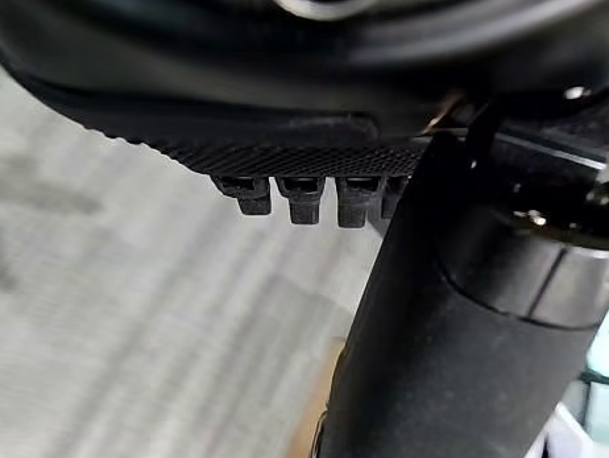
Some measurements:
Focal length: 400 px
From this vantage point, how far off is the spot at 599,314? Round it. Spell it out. seven centimetres
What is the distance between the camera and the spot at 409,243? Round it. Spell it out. eight centimetres
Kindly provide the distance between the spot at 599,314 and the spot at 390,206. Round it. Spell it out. ten centimetres
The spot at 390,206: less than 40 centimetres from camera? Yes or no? yes
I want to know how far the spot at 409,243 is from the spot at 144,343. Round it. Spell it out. seventy-one centimetres
